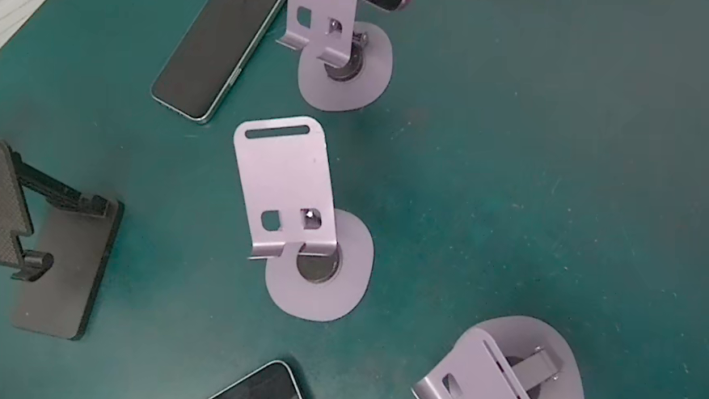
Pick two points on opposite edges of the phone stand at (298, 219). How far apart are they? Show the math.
Actual size ~ 14.6 cm
Endpoints: (253, 121), (342, 315)
Size in pixels = sqrt((342 - 253)**2 + (315 - 121)**2) = 213 px
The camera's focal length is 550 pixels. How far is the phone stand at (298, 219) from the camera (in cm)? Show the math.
Depth = focal length * actual size / size in pixels = 550 * 14.6 / 213 = 37.7 cm
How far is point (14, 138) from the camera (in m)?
0.53
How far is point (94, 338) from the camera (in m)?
0.44
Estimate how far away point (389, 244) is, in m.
0.41
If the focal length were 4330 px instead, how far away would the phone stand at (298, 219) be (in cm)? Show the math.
Depth = focal length * actual size / size in pixels = 4330 * 14.6 / 213 = 296.8 cm
